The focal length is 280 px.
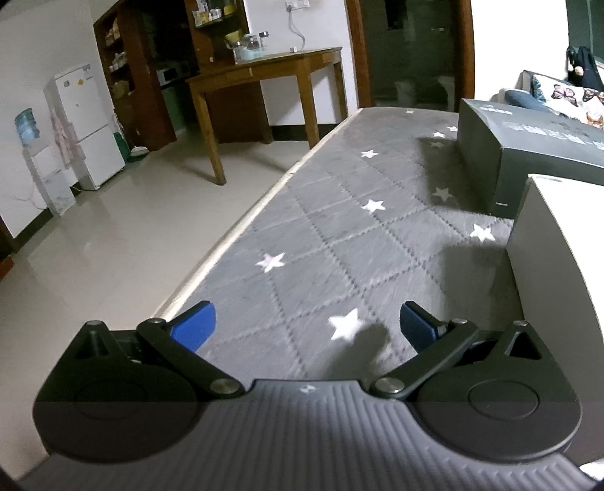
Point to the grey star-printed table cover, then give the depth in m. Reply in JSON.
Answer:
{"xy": [340, 242], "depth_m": 0.231}

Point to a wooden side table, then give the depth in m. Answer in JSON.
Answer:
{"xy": [264, 72], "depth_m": 1.249}

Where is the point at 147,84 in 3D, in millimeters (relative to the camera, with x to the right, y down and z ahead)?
(-1838, -1754, 2516)

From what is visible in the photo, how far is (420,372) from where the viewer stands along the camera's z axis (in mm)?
64

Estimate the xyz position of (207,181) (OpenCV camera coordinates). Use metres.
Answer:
(-0.728, -0.407, 1.949)

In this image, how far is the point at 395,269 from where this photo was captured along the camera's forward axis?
19.7 centimetres

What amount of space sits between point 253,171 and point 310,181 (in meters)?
1.720

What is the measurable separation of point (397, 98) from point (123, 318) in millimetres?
3366

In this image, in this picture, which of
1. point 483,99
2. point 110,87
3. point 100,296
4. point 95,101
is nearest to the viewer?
point 100,296

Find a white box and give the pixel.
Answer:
[559, 242]

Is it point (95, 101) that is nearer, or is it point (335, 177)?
point (335, 177)

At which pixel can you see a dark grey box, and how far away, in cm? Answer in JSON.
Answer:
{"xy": [529, 159], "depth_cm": 17.6}

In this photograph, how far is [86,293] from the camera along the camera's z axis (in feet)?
3.871

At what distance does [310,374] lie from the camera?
146mm

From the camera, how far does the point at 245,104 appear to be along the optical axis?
2213 mm

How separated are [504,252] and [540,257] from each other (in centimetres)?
6.4

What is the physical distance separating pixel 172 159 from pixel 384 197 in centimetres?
275.6

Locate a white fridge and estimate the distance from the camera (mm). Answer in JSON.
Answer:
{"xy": [87, 125], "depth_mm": 2132}

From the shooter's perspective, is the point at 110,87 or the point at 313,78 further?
the point at 110,87

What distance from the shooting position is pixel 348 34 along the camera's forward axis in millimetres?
1580

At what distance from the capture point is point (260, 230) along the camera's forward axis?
261 mm

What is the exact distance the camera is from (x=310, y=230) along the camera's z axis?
24.9 centimetres
